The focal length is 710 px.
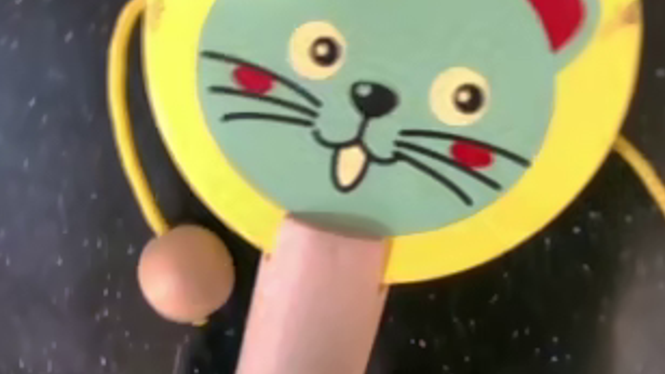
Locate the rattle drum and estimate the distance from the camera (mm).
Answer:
(383, 74), 74 mm

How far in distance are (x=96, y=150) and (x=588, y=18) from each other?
0.059 metres

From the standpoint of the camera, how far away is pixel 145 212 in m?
0.089

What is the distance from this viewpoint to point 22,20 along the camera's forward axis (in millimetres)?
84

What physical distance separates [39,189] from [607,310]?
7.4cm

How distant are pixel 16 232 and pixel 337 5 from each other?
5.4 cm

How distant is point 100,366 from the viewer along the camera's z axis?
9.8 cm

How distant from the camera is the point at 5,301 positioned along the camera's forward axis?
0.096m

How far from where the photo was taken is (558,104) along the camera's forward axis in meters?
0.074

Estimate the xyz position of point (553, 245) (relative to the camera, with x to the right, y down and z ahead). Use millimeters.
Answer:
(27, 7, 87)

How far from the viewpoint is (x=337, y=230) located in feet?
0.259

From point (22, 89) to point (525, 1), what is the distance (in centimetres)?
6.0

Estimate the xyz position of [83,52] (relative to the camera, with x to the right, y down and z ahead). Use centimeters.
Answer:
(-3.0, -1.6, 8.5)

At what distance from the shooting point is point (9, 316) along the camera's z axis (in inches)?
3.82

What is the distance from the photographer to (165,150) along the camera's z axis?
3.46 inches
